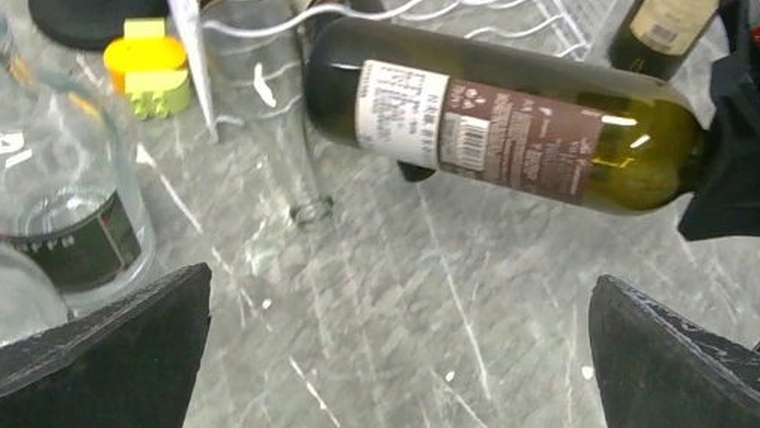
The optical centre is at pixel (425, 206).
Prompt: Locate the dark label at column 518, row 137 relative to the gripper fingertips. Express the answer as x, y, z in inches on the camera axes x right, y down, z forward.
Response: [2.0, -2.0, 6.8]

